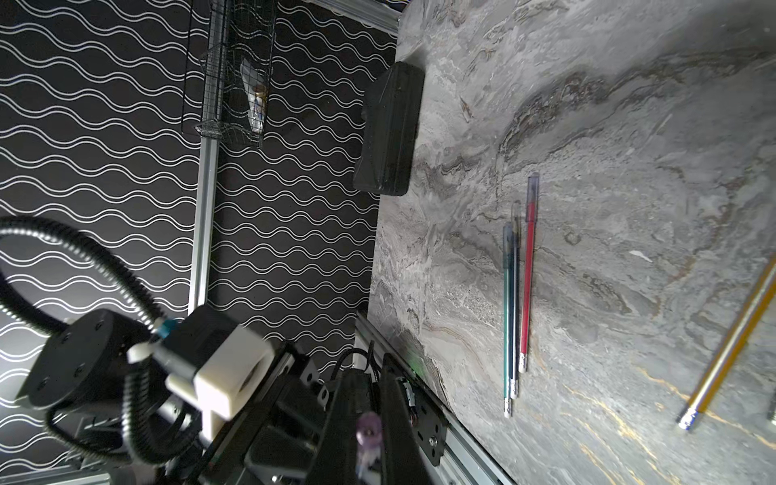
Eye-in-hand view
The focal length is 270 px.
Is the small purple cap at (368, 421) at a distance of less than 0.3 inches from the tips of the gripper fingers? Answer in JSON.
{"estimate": false}
